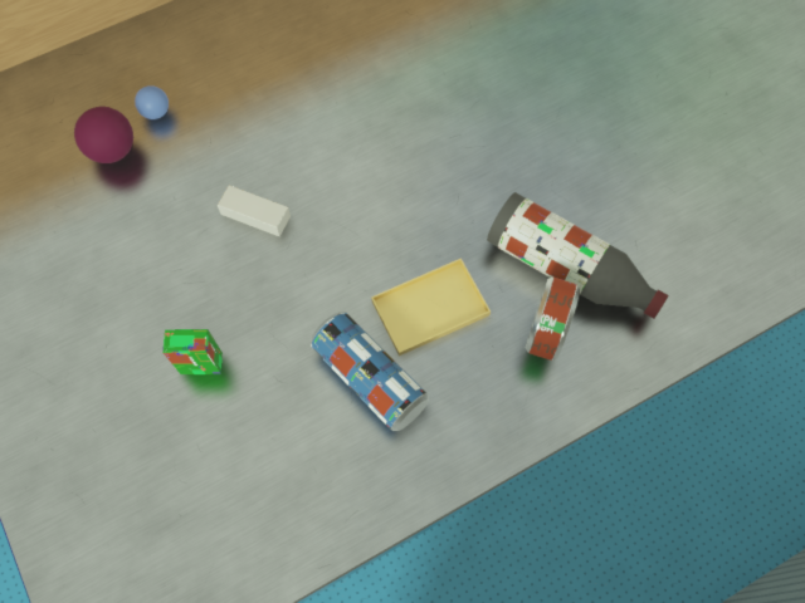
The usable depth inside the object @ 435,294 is 10 mm.
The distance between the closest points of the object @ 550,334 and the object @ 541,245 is 6 mm.
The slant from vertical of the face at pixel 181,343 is 90°.
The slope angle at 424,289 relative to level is 0°.
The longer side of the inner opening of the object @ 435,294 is 109 mm.
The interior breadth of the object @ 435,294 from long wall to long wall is 69 mm.
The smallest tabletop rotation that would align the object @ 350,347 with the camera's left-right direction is 47°.
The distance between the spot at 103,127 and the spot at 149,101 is 73 mm.
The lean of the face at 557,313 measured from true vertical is 75°.
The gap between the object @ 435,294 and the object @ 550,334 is 48 mm.
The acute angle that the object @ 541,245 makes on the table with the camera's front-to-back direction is 56°.
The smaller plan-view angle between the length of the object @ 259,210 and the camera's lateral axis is 23°.
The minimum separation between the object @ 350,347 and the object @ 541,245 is 174 mm.
